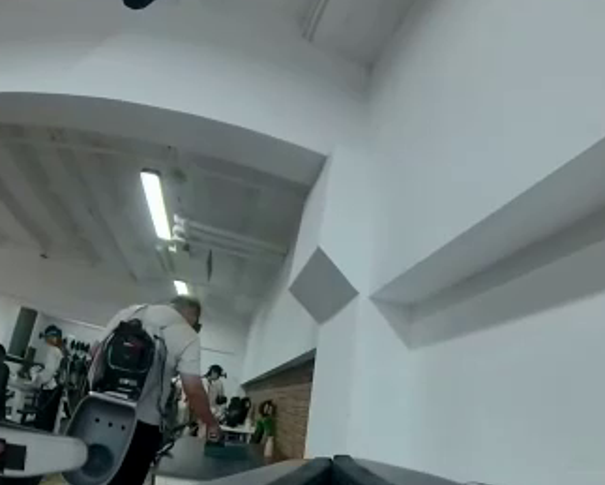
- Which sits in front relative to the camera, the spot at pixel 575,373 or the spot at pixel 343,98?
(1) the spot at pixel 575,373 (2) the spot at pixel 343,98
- (1)
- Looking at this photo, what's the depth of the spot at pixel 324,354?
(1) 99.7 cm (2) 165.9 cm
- (1)
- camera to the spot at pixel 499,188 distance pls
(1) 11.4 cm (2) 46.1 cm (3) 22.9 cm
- (2)
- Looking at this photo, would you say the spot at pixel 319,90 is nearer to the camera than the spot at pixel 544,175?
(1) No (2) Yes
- (1)
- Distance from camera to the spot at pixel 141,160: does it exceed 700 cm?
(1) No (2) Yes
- (1)
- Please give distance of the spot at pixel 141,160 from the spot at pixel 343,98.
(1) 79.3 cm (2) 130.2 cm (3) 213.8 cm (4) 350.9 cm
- (3)
